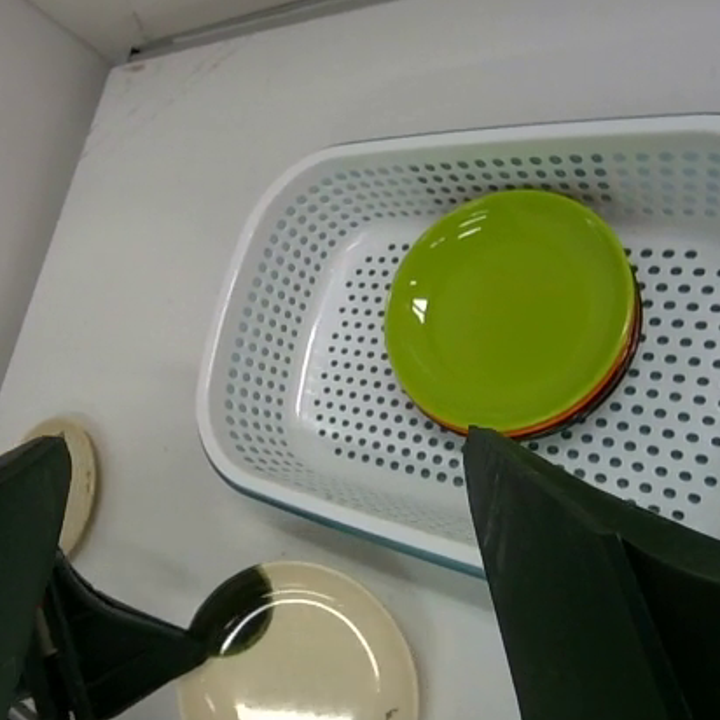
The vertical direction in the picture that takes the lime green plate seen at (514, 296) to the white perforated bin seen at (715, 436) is down.
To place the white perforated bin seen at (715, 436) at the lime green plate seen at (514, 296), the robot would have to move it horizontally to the left in the image.
